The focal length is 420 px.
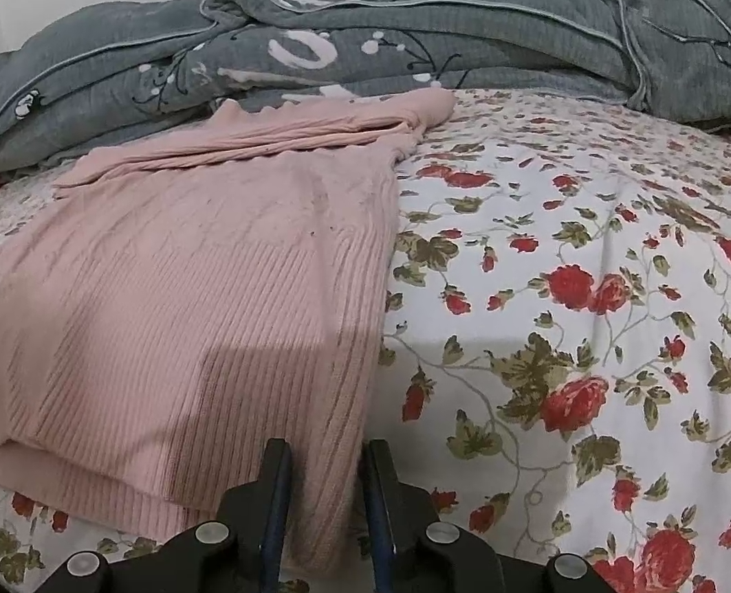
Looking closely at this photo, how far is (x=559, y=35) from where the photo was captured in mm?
439

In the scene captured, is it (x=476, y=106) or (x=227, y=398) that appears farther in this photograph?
(x=476, y=106)

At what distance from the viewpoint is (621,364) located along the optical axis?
0.113 m

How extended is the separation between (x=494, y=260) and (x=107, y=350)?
0.483 feet

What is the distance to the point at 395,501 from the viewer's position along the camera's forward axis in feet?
0.272

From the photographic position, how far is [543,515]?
98 mm

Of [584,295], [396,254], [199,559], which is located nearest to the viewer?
[199,559]

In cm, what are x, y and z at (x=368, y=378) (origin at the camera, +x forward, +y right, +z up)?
(11.4, 0.1, -2.2)

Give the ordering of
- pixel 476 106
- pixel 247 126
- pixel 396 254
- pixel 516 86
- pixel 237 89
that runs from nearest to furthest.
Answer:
pixel 396 254, pixel 247 126, pixel 476 106, pixel 516 86, pixel 237 89

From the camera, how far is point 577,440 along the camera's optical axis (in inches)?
4.14

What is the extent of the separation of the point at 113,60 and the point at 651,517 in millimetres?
796

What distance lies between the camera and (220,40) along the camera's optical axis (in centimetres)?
52.3

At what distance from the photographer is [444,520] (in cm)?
10.3

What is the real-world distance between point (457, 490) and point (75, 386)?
0.437 ft

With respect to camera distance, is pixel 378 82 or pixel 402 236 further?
pixel 378 82

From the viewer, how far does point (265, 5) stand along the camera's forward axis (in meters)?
0.524

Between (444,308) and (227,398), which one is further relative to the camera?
(444,308)

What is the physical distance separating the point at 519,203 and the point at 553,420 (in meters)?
0.106

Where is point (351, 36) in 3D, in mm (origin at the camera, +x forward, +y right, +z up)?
(504, -12, 358)

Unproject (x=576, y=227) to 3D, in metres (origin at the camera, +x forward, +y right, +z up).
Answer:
(0.156, 0.086, 0.030)

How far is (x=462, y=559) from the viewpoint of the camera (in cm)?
6.4

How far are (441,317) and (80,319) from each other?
14.0 centimetres

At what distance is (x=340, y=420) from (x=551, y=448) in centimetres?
6.0
